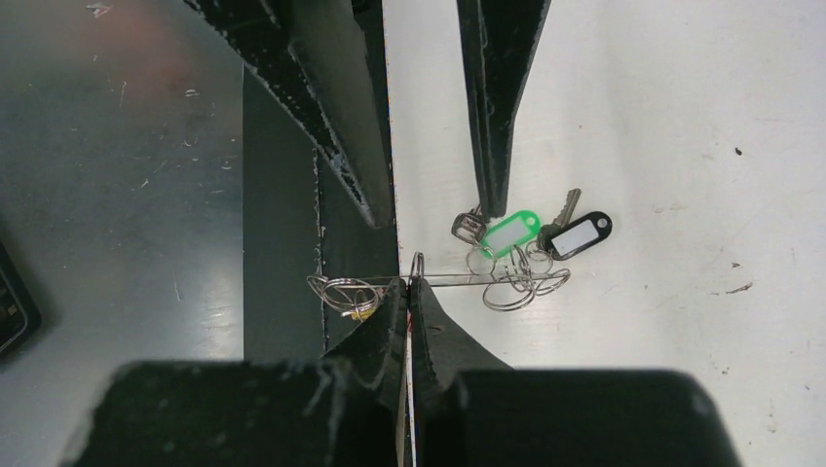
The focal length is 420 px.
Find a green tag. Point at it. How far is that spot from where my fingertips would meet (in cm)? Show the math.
Where the fingertips would meet: pixel (410, 287), depth ≈ 14.9 cm
Green tag: pixel (514, 231), depth ≈ 30.9 cm
Ahead = object depth − fingertip depth = 30.9 − 14.9 = 16.0 cm
Right of the fingertips ≈ 7.6 cm
Down from the fingertips ≈ -2.2 cm
Distance = √(ahead² + right² + down²) = √(16.0² + 7.6² + (-2.2)²) = 17.8 cm
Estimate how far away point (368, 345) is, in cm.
8.5
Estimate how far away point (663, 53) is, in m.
0.311
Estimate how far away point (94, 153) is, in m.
0.380
